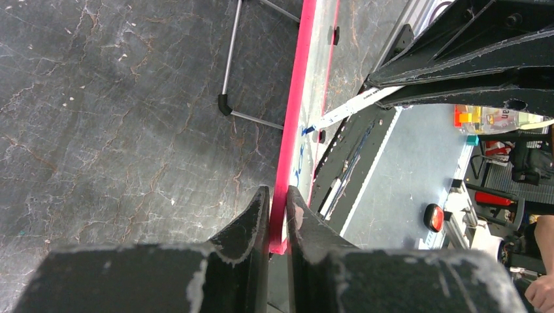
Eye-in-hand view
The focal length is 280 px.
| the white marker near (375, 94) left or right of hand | right |
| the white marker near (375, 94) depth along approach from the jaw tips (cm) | 6.5 |
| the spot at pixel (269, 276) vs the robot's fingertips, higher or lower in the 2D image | lower |
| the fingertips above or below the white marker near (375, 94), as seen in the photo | below |
